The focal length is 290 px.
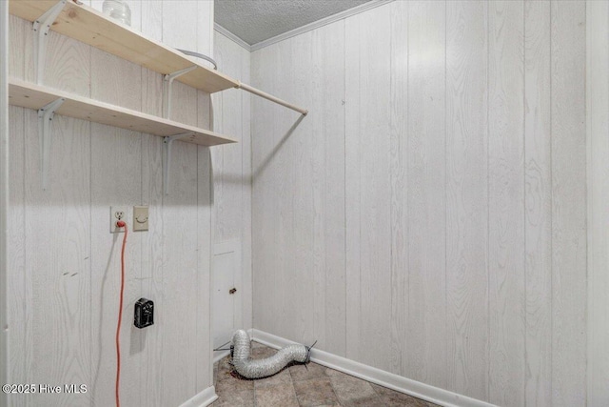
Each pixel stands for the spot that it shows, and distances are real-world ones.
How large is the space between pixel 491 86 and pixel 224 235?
1.90 metres

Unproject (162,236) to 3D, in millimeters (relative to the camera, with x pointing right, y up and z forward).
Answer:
(-693, -162, 1416)

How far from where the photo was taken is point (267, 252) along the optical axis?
7.55ft

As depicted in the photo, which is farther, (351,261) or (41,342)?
(351,261)

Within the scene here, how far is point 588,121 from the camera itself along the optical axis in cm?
131

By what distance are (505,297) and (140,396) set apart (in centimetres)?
183

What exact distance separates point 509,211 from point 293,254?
1367 millimetres

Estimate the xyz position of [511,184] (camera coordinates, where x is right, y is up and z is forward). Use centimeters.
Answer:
(104, 10, 146)

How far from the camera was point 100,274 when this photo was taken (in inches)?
47.3

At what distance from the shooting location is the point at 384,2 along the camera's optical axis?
180 cm

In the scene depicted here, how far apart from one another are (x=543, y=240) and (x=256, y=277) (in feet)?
6.14

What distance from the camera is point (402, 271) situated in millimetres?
1751

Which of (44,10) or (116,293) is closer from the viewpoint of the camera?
(44,10)

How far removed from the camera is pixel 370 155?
6.07ft

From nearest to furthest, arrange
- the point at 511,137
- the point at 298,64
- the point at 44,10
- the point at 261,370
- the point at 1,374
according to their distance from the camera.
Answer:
the point at 1,374
the point at 44,10
the point at 511,137
the point at 261,370
the point at 298,64

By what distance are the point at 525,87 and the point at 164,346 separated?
2190mm

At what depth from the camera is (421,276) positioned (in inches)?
66.7

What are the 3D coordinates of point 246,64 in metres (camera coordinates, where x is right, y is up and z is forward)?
(-0.47, 1.13, 2.37)

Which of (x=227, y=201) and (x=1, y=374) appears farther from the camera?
(x=227, y=201)

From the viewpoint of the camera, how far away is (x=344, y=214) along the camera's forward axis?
1953 mm

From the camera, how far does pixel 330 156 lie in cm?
201

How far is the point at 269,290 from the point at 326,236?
675mm

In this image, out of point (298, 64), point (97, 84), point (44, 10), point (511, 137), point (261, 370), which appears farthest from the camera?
point (298, 64)
